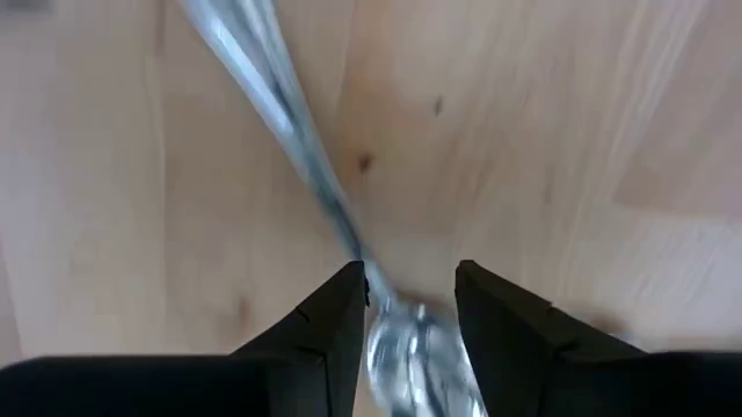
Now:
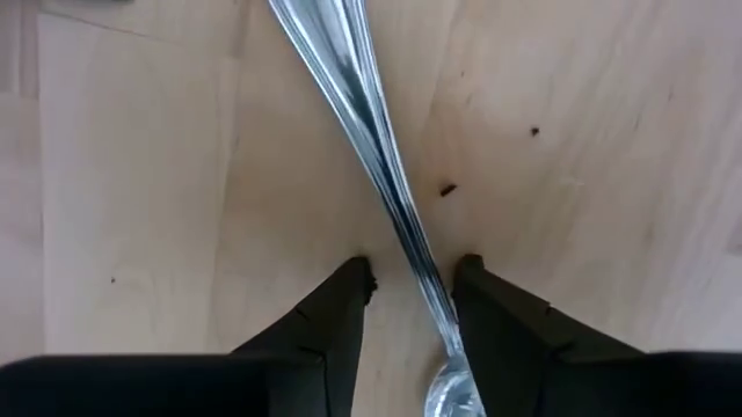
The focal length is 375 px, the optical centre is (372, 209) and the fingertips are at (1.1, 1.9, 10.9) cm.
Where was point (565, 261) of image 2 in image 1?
[476, 221]
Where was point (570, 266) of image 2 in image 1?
[481, 226]
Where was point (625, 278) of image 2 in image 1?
[529, 234]
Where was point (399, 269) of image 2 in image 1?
[331, 241]
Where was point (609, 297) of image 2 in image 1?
[518, 250]
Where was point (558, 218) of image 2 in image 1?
[466, 184]
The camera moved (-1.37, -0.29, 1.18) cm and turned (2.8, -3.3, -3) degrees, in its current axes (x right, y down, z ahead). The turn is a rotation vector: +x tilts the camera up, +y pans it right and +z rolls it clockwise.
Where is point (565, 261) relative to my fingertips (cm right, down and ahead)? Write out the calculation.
Match in image 1: (476, 221)
Lens distortion: small
With the camera's turn undone = (476, 221) rotated by (-2.8, 3.3, 3) degrees = (499, 246)
Shift in x = 499 - 565 = -66 px
Pixels from centre = 499 - 372 = 127 px
Depth = (focal length * move right - pixels from centre * move ahead) / shift = (375 * (-1.37) - 127 * 1.18) / (-66) = (-513.75 - 149.86) / (-66) = -663.61 / (-66) = 10.1 cm
Right of the camera = (x - centre x) * depth / focal length = (565 - 372) * 10.1 / 375 = 5.2 cm
Down from the camera = (y - centre y) * depth / focal length = (261 - 209) * 10.1 / 375 = 1.4 cm
Offset = (right, down, depth) - fingertips = (5.2, 1.4, 10.1) - (1.1, 1.9, 10.9) = (4.1, -0.5, -0.8) cm
Would closing now pinch that exact spot? maybe
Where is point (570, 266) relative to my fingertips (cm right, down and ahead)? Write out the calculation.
Match in image 1: (481, 226)
Lens distortion: small
With the camera's turn undone = (481, 226) rotated by (-2.8, 3.3, 3) degrees = (504, 251)
Shift in x = 504 - 570 = -66 px
Pixels from centre = 504 - 372 = 132 px
Depth = (focal length * move right - pixels from centre * move ahead) / shift = (375 * (-1.37) - 132 * 1.18) / (-66) = (-513.75 - 155.76) / (-66) = -669.51 / (-66) = 10.1 cm
Right of the camera = (x - centre x) * depth / focal length = (570 - 372) * 10.1 / 375 = 5.3 cm
Down from the camera = (y - centre y) * depth / focal length = (266 - 209) * 10.1 / 375 = 1.5 cm
Offset = (right, down, depth) - fingertips = (5.3, 1.5, 10.1) - (1.1, 1.9, 10.9) = (4.2, -0.4, -0.8) cm
Would closing now pinch that exact spot? maybe
